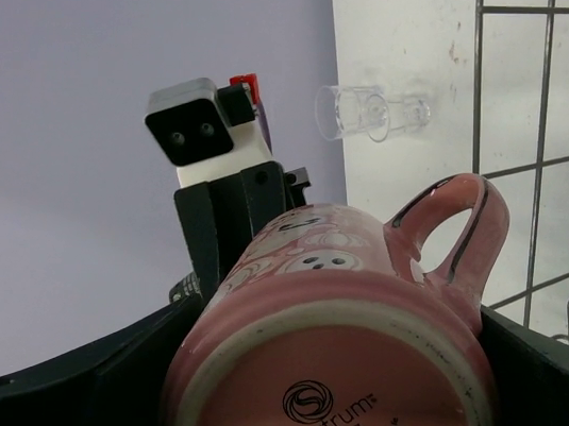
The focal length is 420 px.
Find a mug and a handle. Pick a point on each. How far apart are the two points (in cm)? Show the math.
Mug: pixel (334, 356), depth ≈ 8.1 cm
Handle: pixel (466, 266), depth ≈ 12.0 cm
Gap in the image plane ≈ 4.1 cm
Depth gap = 12.0 - 8.1 = 3.9 cm
Total distance = √(gap in the image plane² + depth gap²) = √(4.1² + 3.9²) = 5.7 cm
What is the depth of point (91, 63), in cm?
62.5
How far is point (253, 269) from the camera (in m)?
0.098
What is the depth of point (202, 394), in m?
0.083
